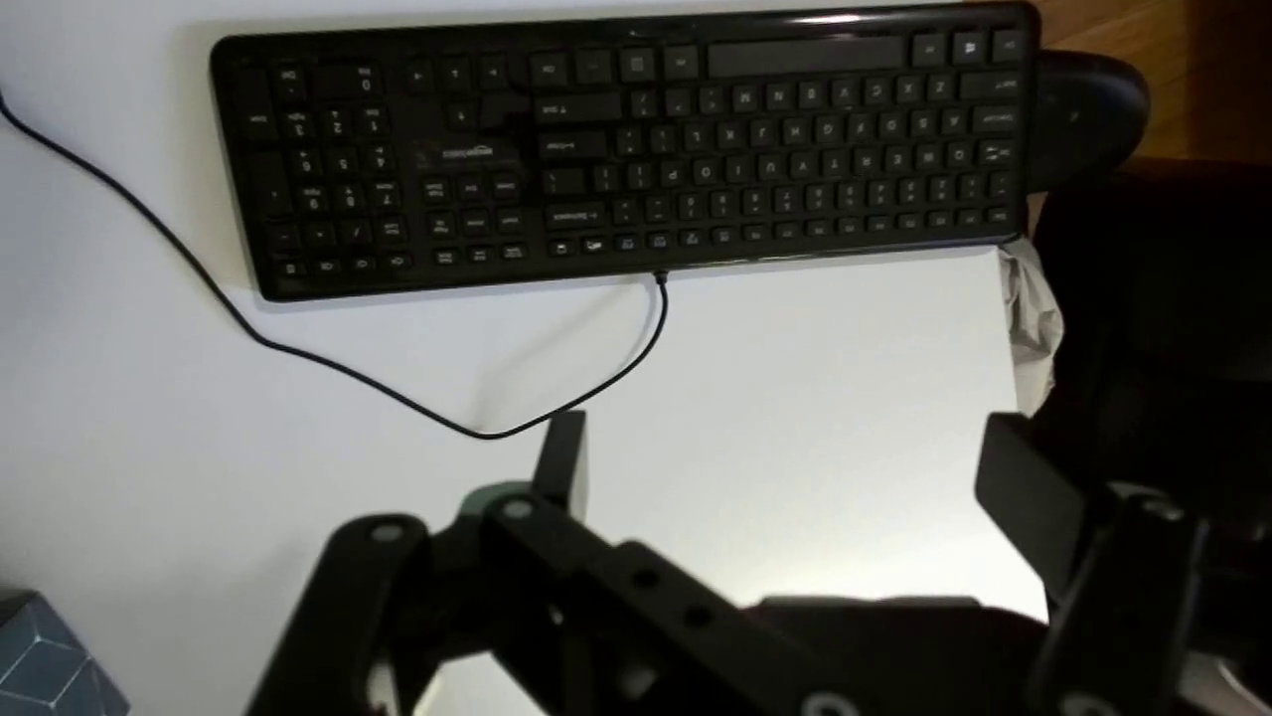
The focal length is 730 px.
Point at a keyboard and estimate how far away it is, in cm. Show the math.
Pixel: (626, 160)
Edges: (228, 170), (1033, 134)
Span in pixels = sqrt((1033 - 228)^2 + (170 - 134)^2) = 806 px
Actual span: about 45.5 cm
Distance = focal length * actual span / span in pixels = 730 * 45.5 / 806 = 41.2 cm
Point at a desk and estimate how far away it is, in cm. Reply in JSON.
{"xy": [815, 368], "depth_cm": 49.2}
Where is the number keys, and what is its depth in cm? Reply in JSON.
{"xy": [341, 160], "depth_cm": 38.8}
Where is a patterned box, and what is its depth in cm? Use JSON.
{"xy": [55, 655], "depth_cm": 46.7}
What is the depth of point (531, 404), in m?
0.47
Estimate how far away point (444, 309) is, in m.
0.45
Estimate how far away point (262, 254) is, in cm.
40.0
